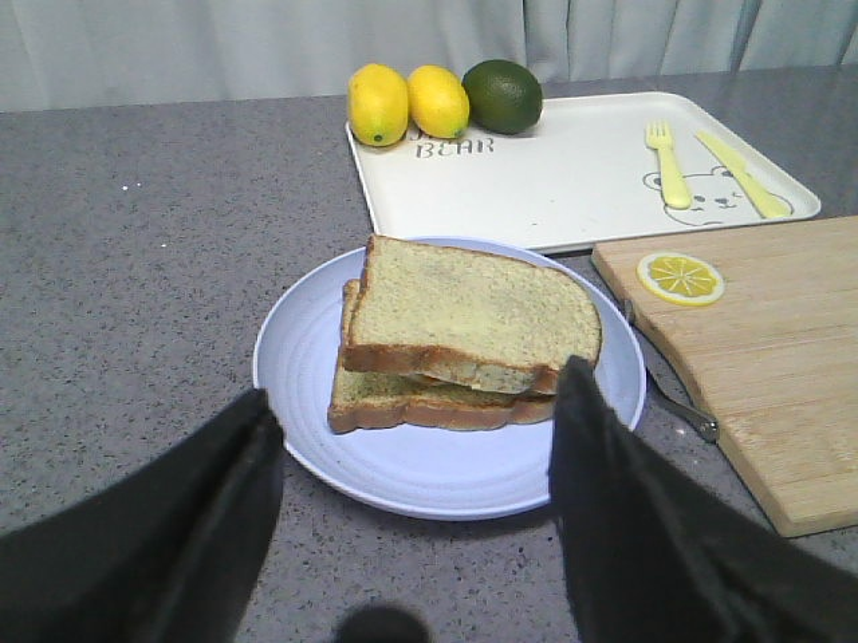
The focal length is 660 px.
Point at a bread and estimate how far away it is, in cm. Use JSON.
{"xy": [469, 318], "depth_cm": 36.6}
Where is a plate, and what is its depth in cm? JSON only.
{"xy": [421, 472], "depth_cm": 35.2}
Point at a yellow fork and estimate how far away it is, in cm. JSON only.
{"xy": [660, 137], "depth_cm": 66.0}
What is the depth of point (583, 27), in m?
0.765
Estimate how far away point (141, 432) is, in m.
0.373
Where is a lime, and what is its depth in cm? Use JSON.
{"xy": [504, 94], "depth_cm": 63.8}
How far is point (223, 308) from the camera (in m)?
0.458
